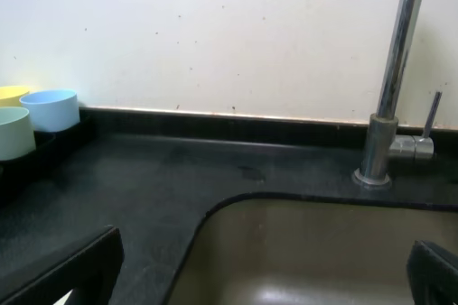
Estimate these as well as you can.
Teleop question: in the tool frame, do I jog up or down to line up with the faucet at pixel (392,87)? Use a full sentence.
In the gripper frame, the vertical direction toward the faucet at pixel (392,87) is down.
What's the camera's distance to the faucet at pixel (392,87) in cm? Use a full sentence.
The z-distance from the camera to the faucet at pixel (392,87) is 38.2 cm.
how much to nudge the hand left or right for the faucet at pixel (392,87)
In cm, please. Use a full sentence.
Relative to the jaws, the side-to-side position of the faucet at pixel (392,87) is 15.9 cm right.
